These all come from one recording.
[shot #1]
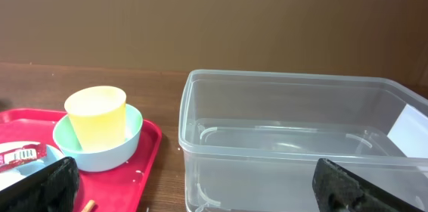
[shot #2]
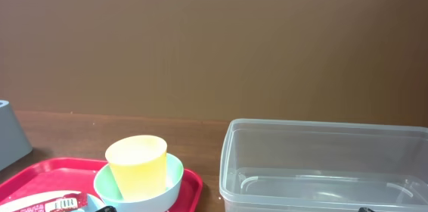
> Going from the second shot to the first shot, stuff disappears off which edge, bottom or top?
top
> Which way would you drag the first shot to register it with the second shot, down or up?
down
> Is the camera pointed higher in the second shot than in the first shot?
yes
